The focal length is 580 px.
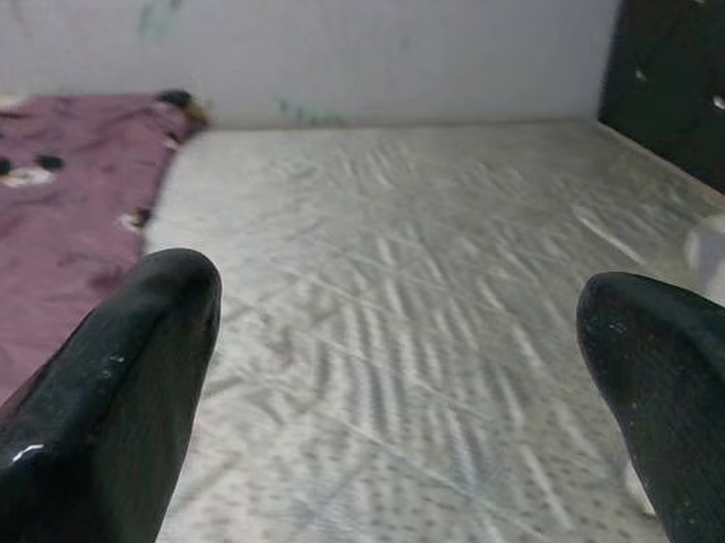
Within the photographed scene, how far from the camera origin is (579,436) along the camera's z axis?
0.595m

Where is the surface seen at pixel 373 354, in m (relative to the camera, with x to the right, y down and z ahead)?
(0.012, 0.100, 0.700)

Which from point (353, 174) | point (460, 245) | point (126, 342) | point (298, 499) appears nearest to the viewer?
point (126, 342)

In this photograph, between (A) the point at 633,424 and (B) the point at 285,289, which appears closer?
(A) the point at 633,424

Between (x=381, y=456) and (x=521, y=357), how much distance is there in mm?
231

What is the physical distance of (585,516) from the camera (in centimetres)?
51.5

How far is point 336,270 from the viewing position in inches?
33.76

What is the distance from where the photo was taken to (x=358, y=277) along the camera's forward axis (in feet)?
2.755

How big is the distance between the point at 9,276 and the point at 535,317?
0.728m

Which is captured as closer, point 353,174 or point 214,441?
point 214,441

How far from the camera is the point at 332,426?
601 mm

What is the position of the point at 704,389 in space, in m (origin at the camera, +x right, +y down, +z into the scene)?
(0.042, 0.014, 0.070)

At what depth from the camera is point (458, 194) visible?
1.100 meters

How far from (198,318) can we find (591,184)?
1.180 meters

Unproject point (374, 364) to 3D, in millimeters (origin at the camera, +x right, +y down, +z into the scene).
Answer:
(13, 110, 683)

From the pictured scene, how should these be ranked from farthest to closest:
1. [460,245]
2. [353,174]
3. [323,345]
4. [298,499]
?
1. [353,174]
2. [460,245]
3. [323,345]
4. [298,499]

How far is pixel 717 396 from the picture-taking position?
0.224ft

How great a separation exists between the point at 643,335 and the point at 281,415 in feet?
1.852

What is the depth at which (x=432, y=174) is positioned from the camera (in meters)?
1.180

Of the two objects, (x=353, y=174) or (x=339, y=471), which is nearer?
(x=339, y=471)

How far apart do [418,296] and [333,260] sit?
154mm

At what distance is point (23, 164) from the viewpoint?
1.092 m

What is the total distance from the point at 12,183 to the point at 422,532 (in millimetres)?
963
